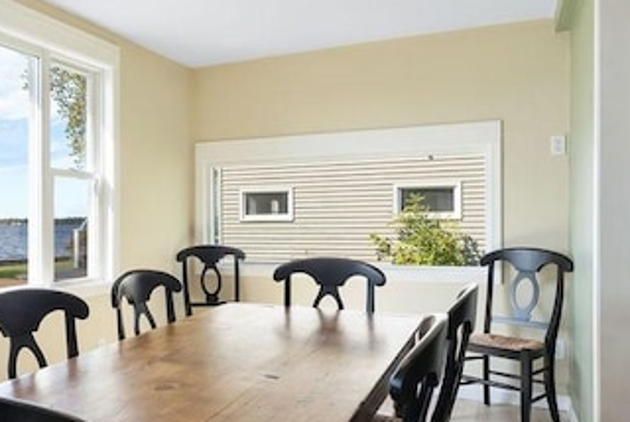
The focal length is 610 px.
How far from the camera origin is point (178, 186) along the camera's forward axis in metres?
4.83

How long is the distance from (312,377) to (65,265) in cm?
243

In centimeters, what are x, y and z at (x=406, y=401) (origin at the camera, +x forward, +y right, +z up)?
(127, 17, -38)

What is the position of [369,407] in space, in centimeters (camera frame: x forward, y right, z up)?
(164, 13, -51)

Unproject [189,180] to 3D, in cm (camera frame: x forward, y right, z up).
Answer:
(501, -105, 25)

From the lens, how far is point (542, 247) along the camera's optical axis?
4308 mm

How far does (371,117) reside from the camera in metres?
4.61

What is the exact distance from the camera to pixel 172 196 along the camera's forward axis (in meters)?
4.74

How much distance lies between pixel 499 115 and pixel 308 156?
1322 mm

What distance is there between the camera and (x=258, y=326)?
2.55m

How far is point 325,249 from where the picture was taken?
4.87m

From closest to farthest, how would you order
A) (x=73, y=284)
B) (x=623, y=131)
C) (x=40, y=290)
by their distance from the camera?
(x=40, y=290), (x=623, y=131), (x=73, y=284)

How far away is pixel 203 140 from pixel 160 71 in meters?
0.70

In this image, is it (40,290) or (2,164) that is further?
(2,164)

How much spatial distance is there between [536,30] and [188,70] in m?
2.53

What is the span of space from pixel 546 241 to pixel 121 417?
11.5ft

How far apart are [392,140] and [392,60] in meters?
0.57

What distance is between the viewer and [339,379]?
1786 mm

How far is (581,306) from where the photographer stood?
3.44 metres

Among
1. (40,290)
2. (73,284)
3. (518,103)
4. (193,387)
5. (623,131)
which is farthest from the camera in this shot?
(518,103)

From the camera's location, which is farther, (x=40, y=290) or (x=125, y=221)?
(x=125, y=221)

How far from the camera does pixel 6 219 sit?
3216mm

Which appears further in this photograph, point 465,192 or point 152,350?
point 465,192
